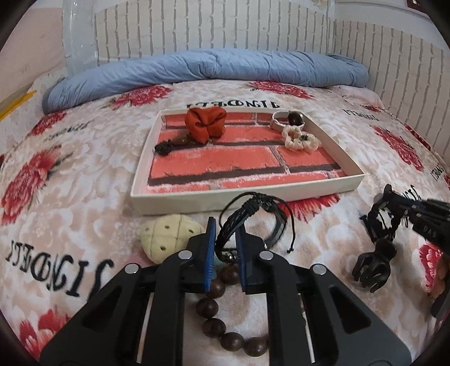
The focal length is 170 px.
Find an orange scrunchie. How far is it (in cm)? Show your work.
Pixel: (205, 124)
Edges: (186, 126), (224, 124)
Apparent size = sqrt((224 - 186)^2 + (126 - 124)^2) = 38 px
Actual size: about 6.3 cm
Distance = focal length * actual size / apparent size = 170 * 6.3 / 38 = 28.2 cm
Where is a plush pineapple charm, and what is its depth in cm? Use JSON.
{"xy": [166, 235], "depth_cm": 13.3}
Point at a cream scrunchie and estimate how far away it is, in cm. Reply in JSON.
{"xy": [292, 135], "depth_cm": 32.0}
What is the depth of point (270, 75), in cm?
71.3
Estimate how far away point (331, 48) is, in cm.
95.2
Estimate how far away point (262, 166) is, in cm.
25.9
